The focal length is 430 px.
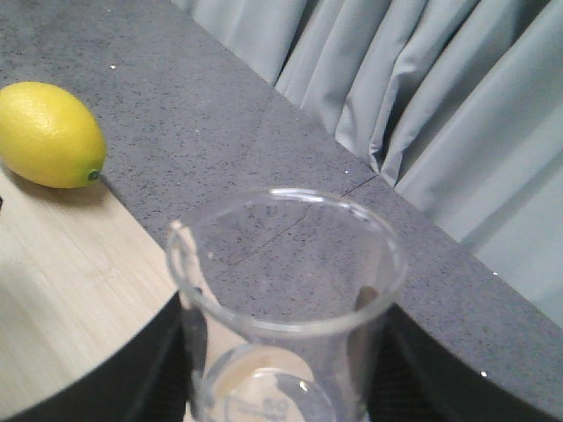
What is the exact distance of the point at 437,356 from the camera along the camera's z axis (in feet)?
0.263

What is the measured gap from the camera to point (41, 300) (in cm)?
25.6

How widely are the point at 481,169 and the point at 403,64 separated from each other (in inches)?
6.18

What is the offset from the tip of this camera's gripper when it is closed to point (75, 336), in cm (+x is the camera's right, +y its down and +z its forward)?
(-12.1, 4.5, 13.2)

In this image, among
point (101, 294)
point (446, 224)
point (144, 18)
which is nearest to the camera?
point (101, 294)

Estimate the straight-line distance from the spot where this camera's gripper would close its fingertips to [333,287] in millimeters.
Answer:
16

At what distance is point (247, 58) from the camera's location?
0.651m

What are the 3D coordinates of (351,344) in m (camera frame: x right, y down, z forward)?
(0.014, 0.031, 0.093)

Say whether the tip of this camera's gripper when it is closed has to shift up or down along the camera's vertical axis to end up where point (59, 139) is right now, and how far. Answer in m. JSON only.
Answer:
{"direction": "up", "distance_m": 0.072}

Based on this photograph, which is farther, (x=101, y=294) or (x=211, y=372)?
(x=101, y=294)

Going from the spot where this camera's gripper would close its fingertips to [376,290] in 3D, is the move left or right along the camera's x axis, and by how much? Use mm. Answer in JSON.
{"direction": "right", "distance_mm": 22}

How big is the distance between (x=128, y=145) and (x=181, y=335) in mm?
350

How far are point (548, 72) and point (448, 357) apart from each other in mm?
461

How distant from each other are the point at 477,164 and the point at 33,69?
19.43 inches

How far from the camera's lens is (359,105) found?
56.5 centimetres

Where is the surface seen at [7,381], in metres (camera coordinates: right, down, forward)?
(-0.140, 0.091, 0.219)

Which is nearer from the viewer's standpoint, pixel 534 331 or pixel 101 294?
pixel 101 294

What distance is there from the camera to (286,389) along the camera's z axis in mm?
121

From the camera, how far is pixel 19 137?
0.273m

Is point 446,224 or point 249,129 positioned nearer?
point 249,129

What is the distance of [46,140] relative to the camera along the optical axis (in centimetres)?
27.5

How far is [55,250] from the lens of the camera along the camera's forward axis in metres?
0.282

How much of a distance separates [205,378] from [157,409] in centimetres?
3.1

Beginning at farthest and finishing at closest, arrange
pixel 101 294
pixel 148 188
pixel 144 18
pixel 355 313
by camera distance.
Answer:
pixel 144 18 > pixel 148 188 > pixel 101 294 > pixel 355 313

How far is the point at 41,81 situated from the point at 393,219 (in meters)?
0.405

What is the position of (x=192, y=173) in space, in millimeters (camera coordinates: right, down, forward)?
(-90, -27, 421)

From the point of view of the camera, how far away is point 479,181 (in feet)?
1.729
